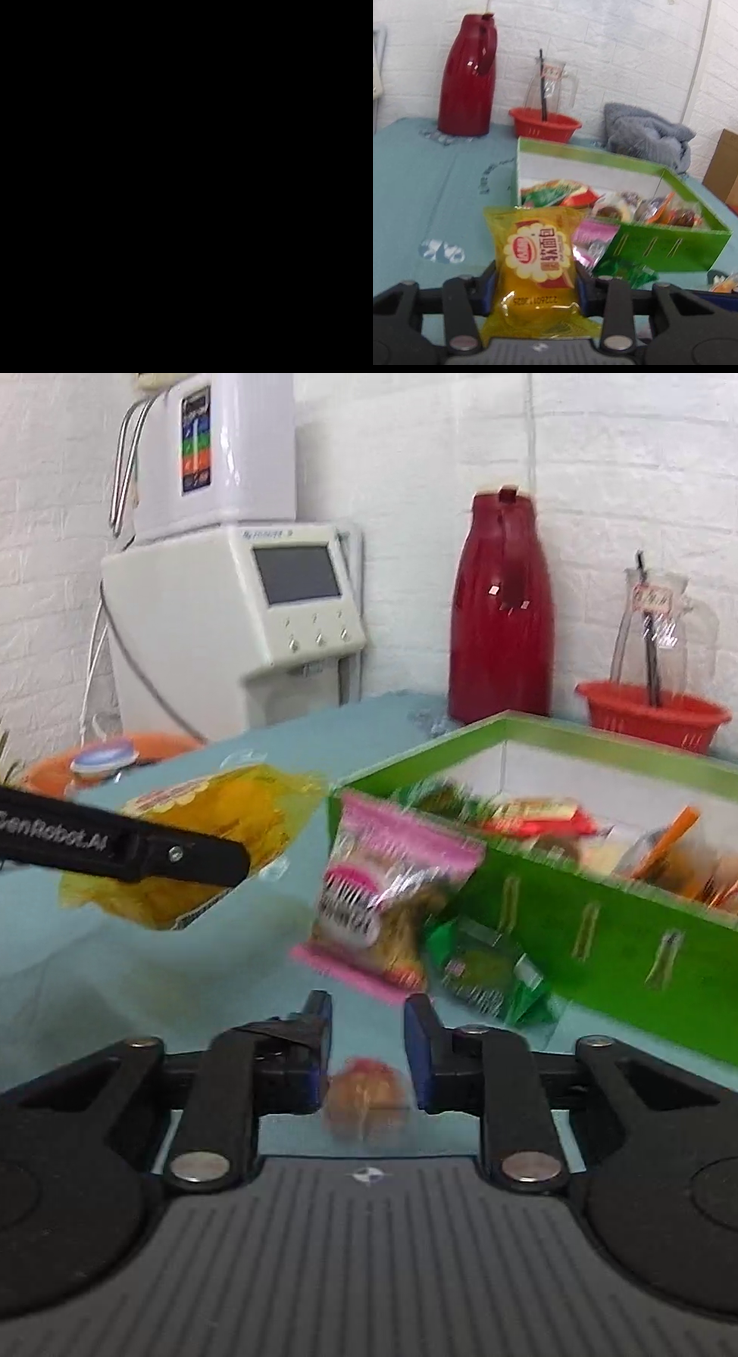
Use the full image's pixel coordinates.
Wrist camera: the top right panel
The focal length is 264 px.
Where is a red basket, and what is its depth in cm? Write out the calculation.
Position in the image: (544, 124)
Edges: (512, 120), (576, 130)
Apparent size = √((576 − 512)² + (130 − 120)²) = 65 px
Physical size ≈ 15.1 cm
Depth = focal length × physical size / apparent size = 264 × 15.1 / 65 = 61.3 cm
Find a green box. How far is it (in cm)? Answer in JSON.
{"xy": [668, 254], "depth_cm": 27.5}
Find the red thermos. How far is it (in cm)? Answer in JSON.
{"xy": [466, 77], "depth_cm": 52.6}
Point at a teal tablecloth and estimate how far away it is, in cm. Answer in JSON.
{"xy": [375, 208], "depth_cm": 28.9}
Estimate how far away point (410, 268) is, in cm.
22.7
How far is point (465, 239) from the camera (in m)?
0.283
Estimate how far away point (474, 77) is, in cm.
53.2
